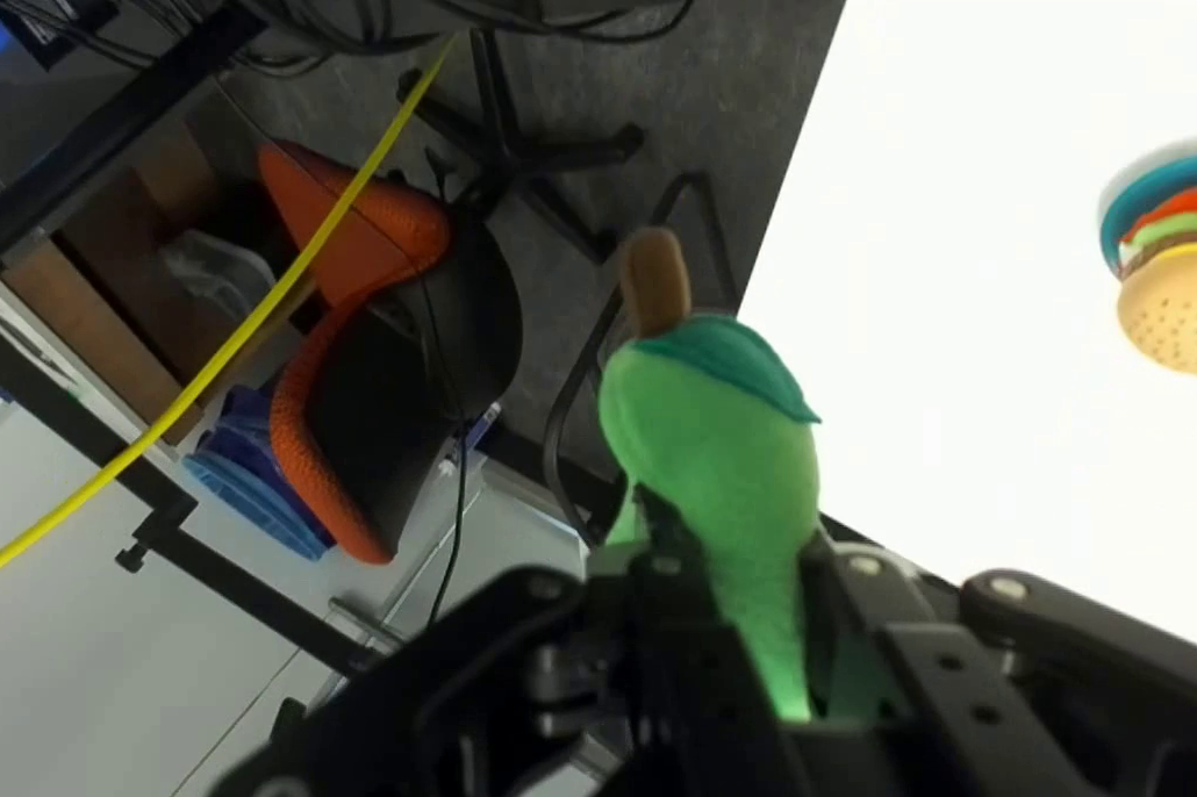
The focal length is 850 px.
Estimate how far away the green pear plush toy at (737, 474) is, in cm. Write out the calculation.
True size ≈ 3.4 cm
Edges: (628, 476), (817, 473)
Apparent size = √((817 − 628)² + (476 − 473)²) = 189 px
Distance = focal length × true size / apparent size = 850 × 3.4 / 189 = 15.3 cm
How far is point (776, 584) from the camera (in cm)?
13.8
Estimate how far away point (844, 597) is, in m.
0.120
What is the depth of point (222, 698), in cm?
262.2
